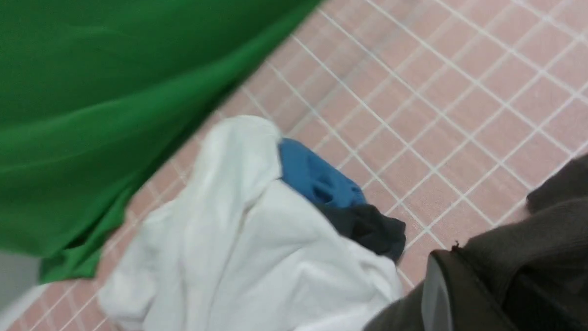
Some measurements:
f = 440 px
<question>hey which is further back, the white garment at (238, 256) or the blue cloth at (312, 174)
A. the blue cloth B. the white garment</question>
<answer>A.</answer>
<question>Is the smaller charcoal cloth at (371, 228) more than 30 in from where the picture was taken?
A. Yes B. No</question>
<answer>B.</answer>
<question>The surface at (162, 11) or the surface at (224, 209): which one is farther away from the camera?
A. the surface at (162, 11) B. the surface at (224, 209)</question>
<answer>A.</answer>
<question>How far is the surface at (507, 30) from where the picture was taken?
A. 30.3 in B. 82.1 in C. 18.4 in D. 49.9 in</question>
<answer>C.</answer>
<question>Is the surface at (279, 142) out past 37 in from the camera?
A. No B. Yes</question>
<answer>A.</answer>
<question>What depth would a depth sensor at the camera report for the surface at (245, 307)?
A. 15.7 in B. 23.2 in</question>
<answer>A.</answer>
